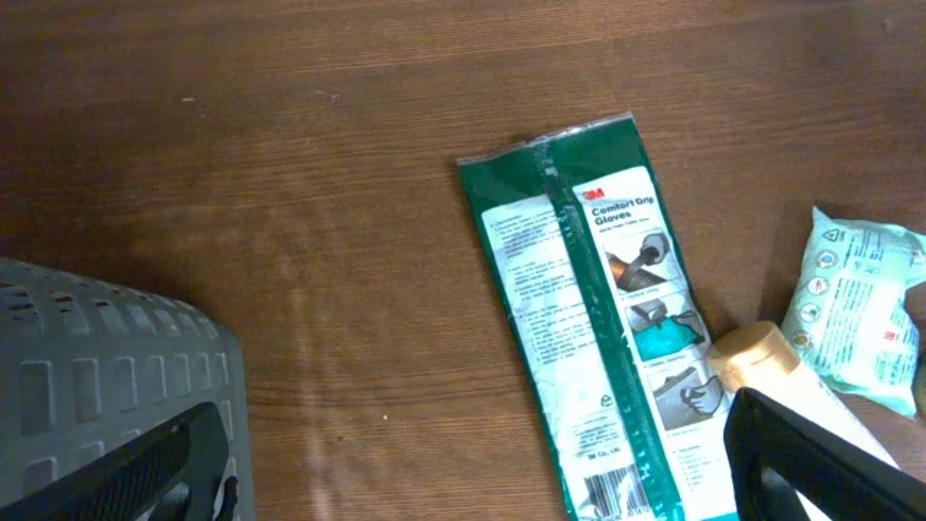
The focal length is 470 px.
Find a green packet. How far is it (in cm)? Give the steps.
Pixel: (580, 245)
Edge pixels: (525, 362), (695, 308)
Size in the image = √((695 - 525)² + (362 - 308)²) = 178 px
True size ≈ 12.5 cm
Distance = focal length × true size / size in the image = 470 × 12.5 / 178 = 33.0 cm
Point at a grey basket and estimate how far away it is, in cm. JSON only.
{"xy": [117, 355], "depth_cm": 21.5}
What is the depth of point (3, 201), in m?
0.393
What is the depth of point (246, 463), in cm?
33.9
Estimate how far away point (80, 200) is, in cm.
38.8
